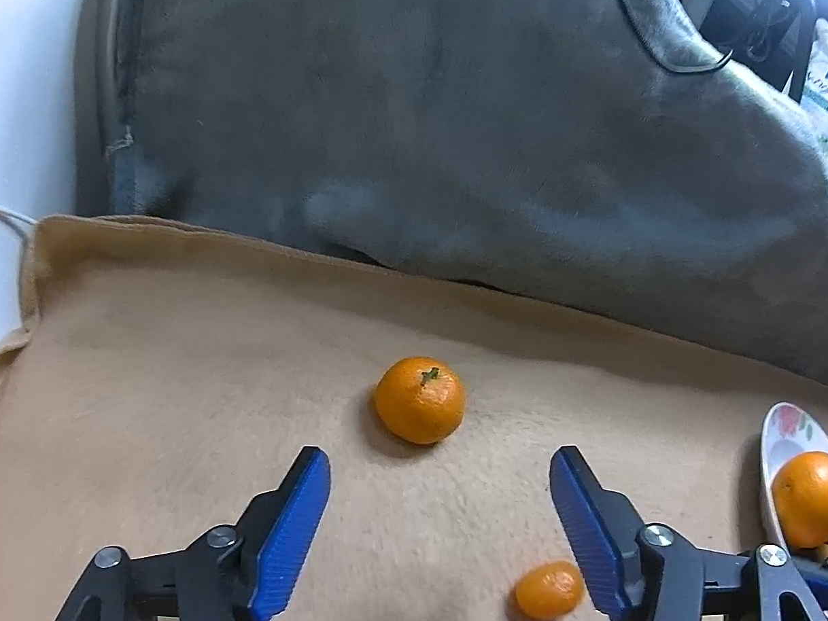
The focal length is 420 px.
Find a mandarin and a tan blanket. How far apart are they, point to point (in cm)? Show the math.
Mandarin: at (420, 400), depth ≈ 15.9 cm
Tan blanket: at (177, 437), depth ≈ 13.8 cm
Difference across the image ≈ 9.7 cm
Depth difference = 15.9 − 13.8 = 2.1 cm
Distance = √(difference across the image² + depth difference²) = √(9.7² + 2.1²) = 9.9 cm
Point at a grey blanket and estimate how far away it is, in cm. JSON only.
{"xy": [483, 132], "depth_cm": 16.0}
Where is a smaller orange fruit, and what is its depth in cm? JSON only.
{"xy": [549, 590], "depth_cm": 13.4}
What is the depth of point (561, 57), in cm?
13.6
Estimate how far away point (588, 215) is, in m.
0.182
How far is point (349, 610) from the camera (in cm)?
12.2
